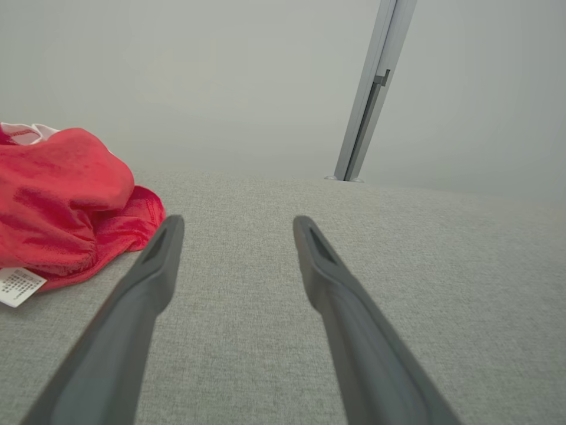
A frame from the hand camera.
Q1. Can you tell me which is farther away, point (193, 338) or point (294, 49)?
A1. point (294, 49)

Q2. distance camera point (246, 226)
No need to be exact. Spell it out.
A2. thirty centimetres

Q3. Estimate depth: point (309, 157). No need to be exact. Spell it out.
A3. seventy-four centimetres

Q4. Point (544, 235) nearer to the lens than point (217, 167)? (yes/no)
A4. yes

Q5. What depth does the camera see point (188, 265) at? No need to be exact. Spell it out.
A5. twenty-five centimetres

